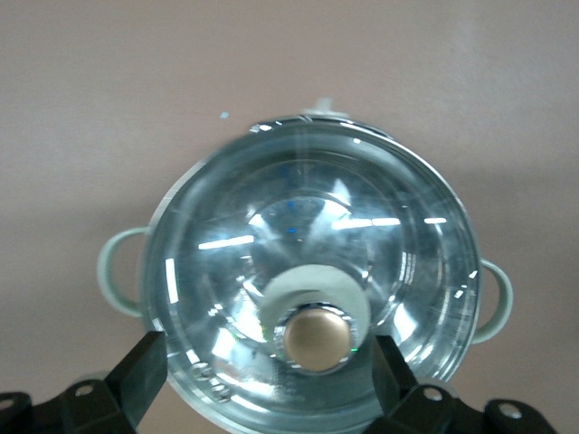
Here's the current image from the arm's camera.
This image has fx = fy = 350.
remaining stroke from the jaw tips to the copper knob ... 2.5 centimetres.
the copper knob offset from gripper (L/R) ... Right: 2.4 centimetres.
